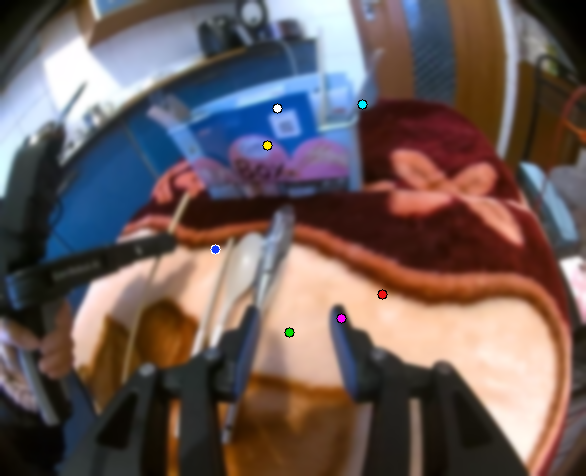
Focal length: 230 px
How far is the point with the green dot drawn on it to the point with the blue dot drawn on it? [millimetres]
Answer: 111 mm.
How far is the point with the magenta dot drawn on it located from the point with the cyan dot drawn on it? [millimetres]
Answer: 145 mm.
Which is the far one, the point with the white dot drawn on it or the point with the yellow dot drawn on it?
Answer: The point with the yellow dot drawn on it.
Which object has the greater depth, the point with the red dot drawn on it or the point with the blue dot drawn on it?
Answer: The point with the blue dot drawn on it.
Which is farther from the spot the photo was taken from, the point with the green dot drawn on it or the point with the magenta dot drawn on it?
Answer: The point with the green dot drawn on it.
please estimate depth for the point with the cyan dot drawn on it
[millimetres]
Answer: 132 mm.
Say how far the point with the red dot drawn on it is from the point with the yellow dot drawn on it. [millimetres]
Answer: 150 mm.
